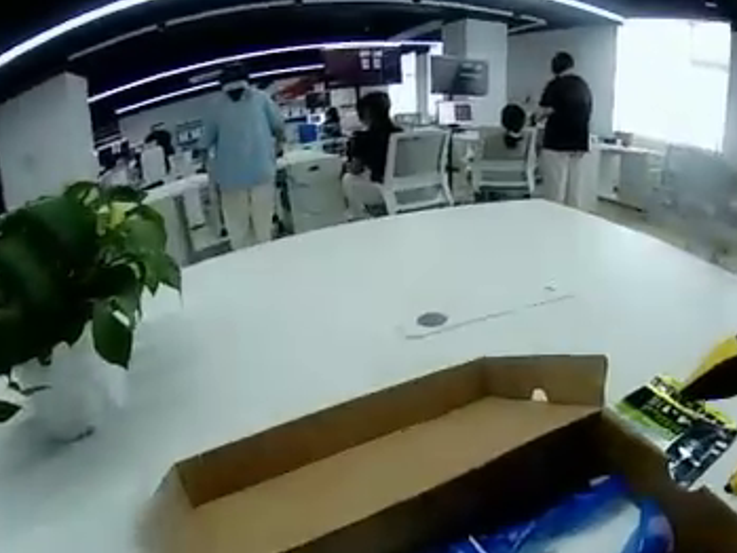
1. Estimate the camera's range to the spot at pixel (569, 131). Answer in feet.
The spot at pixel (569, 131) sits about 10.1 ft away.
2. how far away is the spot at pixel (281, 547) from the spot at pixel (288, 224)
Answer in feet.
Looks like 10.0 ft.
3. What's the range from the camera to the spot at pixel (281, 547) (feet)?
0.6 ft.
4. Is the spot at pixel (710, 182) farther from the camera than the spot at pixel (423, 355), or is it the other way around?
My answer is the spot at pixel (710, 182).
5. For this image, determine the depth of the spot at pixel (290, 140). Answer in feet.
It's 17.9 ft away.
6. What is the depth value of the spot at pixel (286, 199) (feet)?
Estimated at 10.2 ft.
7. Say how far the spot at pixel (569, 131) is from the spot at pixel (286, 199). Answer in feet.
Roughly 6.9 ft.
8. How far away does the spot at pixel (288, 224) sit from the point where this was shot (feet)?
Estimated at 10.3 ft.
